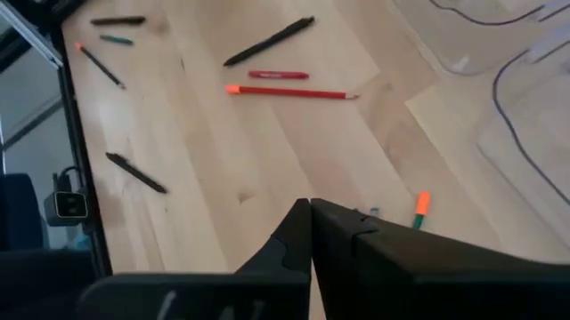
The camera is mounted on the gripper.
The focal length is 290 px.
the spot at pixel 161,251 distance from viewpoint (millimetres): 405
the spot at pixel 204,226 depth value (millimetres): 389
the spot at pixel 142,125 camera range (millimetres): 467
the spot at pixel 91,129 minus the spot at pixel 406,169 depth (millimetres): 195
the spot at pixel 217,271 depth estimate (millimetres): 368
